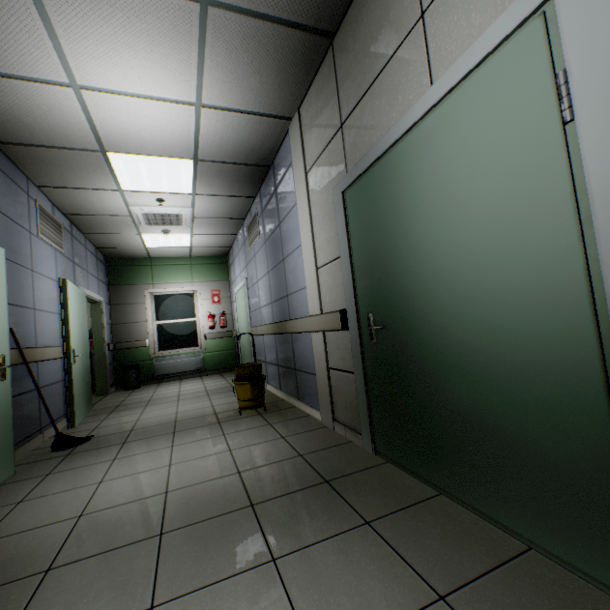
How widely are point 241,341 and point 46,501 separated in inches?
220

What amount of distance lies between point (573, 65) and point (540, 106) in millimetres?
132

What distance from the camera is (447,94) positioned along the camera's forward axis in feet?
4.98

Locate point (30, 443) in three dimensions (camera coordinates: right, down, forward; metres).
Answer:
(-3.05, 1.54, 3.45)

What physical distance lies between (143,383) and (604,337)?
8.73 meters

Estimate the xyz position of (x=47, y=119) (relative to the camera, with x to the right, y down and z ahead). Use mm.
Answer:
(-2479, -1791, 3000)

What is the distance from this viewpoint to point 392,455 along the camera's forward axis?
2177 mm

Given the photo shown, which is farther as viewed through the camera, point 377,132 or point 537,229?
point 377,132

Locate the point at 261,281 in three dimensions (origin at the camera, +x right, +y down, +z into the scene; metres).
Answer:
(-0.75, -0.40, 5.38)

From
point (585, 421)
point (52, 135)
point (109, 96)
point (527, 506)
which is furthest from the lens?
point (52, 135)

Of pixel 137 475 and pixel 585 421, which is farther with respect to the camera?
pixel 137 475

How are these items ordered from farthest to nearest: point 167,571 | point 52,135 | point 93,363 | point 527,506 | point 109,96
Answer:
1. point 93,363
2. point 52,135
3. point 109,96
4. point 167,571
5. point 527,506

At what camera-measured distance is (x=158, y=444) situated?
10.5 ft

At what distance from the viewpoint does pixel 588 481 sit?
109 cm

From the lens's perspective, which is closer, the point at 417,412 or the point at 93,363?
the point at 417,412

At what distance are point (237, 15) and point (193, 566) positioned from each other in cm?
336

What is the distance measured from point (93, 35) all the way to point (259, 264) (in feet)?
11.4

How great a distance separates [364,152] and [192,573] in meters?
2.61

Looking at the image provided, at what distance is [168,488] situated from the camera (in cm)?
220

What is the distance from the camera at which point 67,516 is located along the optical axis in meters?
1.98

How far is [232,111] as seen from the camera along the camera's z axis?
3.17m

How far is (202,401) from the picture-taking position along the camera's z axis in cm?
507

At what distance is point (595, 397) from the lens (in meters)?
1.05
